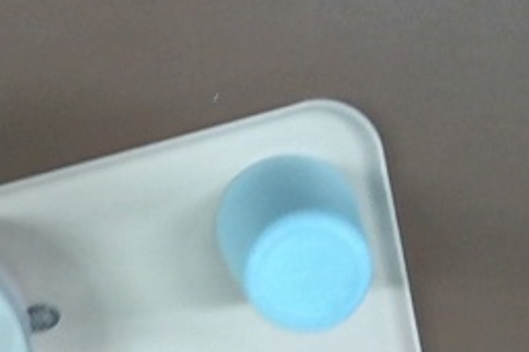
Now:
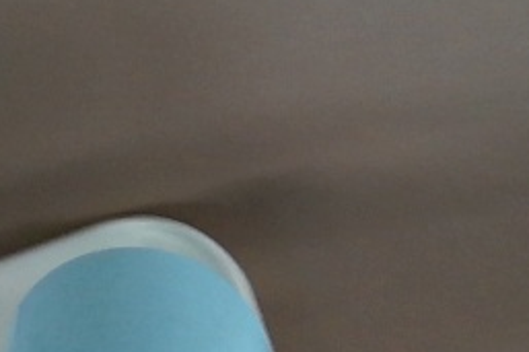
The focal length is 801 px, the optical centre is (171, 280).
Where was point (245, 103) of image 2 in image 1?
[394, 35]
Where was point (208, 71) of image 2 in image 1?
[375, 13]
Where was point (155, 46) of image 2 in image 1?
out of view
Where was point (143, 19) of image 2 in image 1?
out of view
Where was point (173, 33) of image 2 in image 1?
out of view
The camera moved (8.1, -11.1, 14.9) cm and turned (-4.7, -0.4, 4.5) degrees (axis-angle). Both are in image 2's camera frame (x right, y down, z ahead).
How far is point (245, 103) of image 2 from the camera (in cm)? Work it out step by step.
Same point in image 1: (394, 35)
Lens distortion: small
Corrected for the turn = (394, 35) rotated by (4.7, 0.4, -4.5) degrees = (384, -57)
Parallax in y = -57 − 103 = -160 px
Pixels from centre = -57 − 280 = -337 px
Depth = (focal length × move down − pixels from centre × move ahead) ÷ parallax = (801 × (-11.1) − (-337) × 14.9) ÷ (-160) = (-8891.1 − (-5021.3)) ÷ (-160) = -3869.8 ÷ (-160) = 24.2 cm
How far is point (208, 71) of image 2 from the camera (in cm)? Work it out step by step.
Same point in image 1: (375, 13)
Lens distortion: small
Corrected for the turn = (375, 13) rotated by (4.7, 0.4, -4.5) degrees = (363, -79)
Parallax in x = 363 − 208 = 155 px
Pixels from centre = 363 − 171 = 192 px
Depth = (focal length × move right − pixels from centre × move ahead) ÷ parallax = (801 × 8.1 − 192 × 14.9) ÷ 155 = (6488.1 − 2860.8) ÷ 155 = 3627.3 ÷ 155 = 23.4 cm
